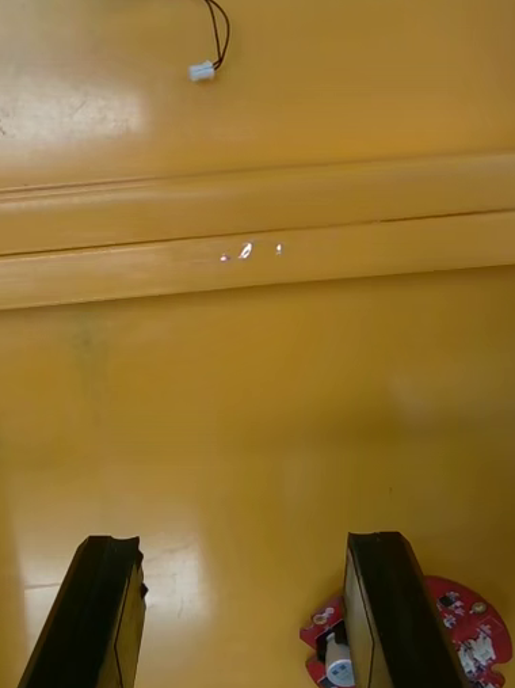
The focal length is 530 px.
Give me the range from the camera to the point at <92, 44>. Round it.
approx. 7 in
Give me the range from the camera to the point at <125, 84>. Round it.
approx. 8 in
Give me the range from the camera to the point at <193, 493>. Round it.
approx. 9 in
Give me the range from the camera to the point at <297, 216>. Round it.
approx. 6 in
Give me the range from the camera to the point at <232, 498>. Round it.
approx. 9 in
